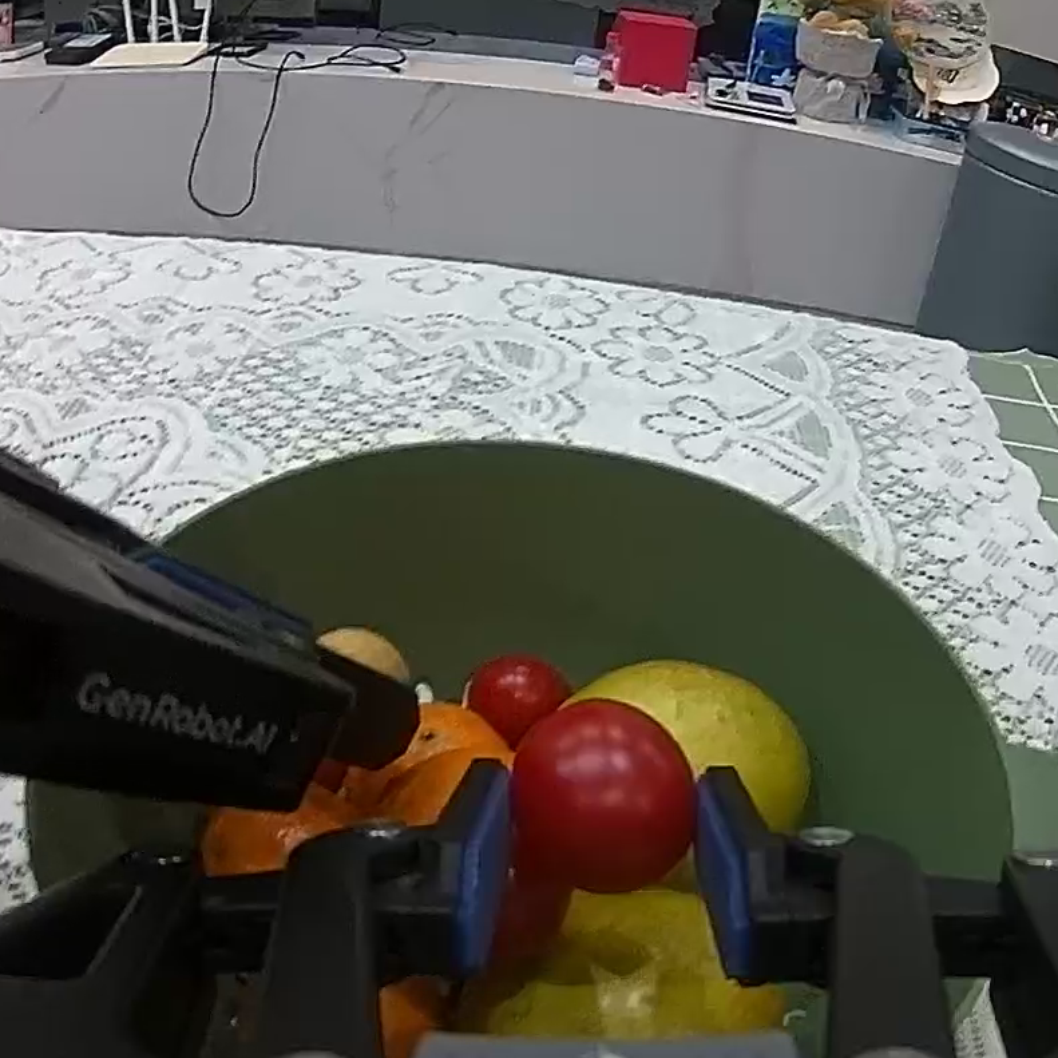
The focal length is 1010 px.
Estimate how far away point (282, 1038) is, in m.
0.06
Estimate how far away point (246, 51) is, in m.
1.48
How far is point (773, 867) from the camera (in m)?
0.10
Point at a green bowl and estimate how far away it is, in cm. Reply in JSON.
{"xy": [579, 559], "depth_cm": 27.0}
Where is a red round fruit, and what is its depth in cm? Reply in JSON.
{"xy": [602, 788], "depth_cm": 13.4}
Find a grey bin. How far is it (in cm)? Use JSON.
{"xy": [1033, 203], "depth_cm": 124.9}
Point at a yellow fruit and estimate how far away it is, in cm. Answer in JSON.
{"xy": [713, 710], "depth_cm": 22.7}
